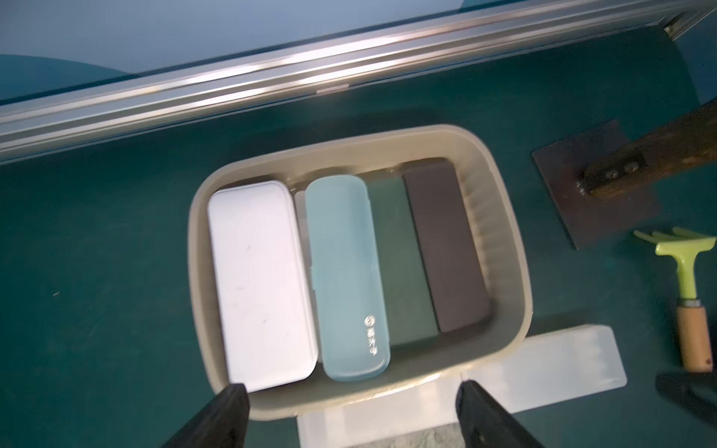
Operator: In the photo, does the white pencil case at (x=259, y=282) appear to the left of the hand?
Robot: Yes
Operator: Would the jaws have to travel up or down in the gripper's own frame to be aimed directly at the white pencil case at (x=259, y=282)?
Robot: Down
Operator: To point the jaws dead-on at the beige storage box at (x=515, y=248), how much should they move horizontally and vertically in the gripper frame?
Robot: Right 6.9 inches, down 2.0 inches
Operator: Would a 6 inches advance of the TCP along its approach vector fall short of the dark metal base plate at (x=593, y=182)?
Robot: Yes
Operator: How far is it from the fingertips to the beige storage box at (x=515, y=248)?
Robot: Approx. 10.0 inches
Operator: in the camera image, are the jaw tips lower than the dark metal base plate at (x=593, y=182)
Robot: Yes
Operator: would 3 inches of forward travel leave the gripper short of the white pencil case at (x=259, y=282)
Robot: Yes
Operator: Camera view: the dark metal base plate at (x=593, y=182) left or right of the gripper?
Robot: Right
